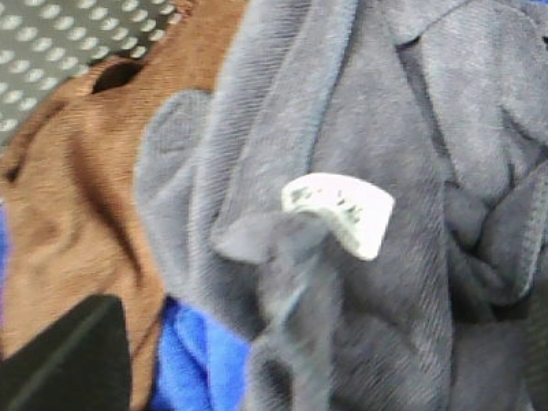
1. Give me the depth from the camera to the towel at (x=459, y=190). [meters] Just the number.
0.246
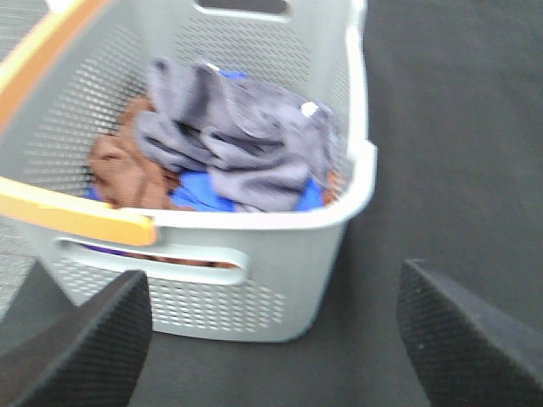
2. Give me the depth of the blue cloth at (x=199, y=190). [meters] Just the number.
0.429
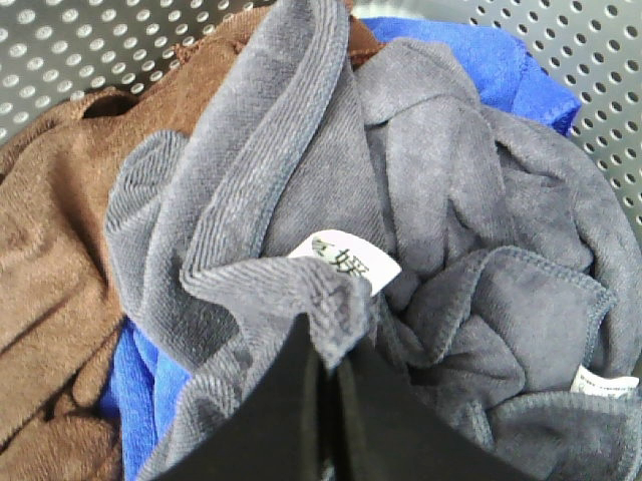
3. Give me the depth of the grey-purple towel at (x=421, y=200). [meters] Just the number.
0.200
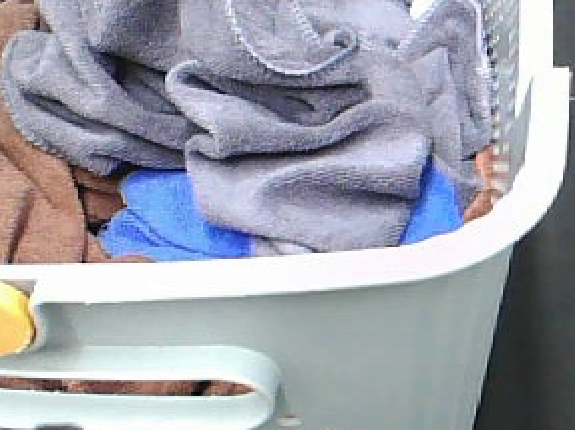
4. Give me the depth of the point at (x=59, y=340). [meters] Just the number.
0.241
